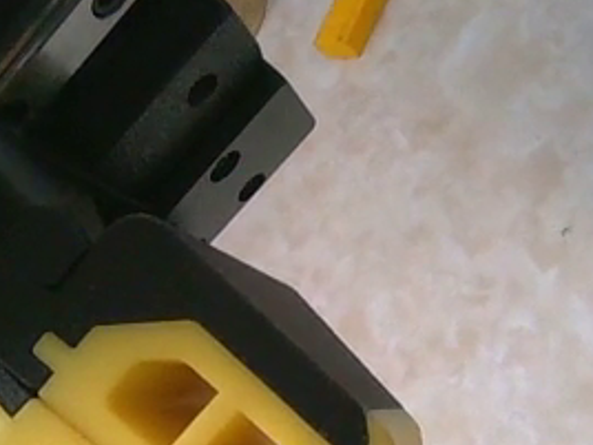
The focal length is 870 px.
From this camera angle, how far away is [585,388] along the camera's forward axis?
322 millimetres

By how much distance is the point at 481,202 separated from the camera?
40.2cm

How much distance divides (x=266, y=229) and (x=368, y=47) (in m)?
0.120

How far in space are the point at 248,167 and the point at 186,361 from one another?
0.058m

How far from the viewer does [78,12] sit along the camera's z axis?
113mm

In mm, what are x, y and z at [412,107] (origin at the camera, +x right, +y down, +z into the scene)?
(60, -58, 468)

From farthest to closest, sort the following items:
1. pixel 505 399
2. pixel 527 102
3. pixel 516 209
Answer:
pixel 527 102 → pixel 516 209 → pixel 505 399

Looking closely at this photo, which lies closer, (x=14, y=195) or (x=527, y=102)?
(x=14, y=195)

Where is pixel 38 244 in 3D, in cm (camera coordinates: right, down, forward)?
(-3.0, 0.3, 10.1)

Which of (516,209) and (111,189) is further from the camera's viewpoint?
(516,209)

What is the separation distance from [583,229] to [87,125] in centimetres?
27.4

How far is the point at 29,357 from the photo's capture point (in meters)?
0.102

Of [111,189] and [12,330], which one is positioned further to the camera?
[111,189]

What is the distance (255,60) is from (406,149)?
322 millimetres

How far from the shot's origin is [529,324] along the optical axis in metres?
0.352

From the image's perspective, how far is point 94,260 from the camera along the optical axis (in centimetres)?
10.0

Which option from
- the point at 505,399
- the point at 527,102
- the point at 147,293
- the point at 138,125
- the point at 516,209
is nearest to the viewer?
the point at 147,293

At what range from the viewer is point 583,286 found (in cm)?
34.4

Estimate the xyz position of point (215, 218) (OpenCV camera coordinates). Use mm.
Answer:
(-15, -1, 158)

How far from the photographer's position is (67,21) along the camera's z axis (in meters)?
0.112

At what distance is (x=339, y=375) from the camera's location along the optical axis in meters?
0.105
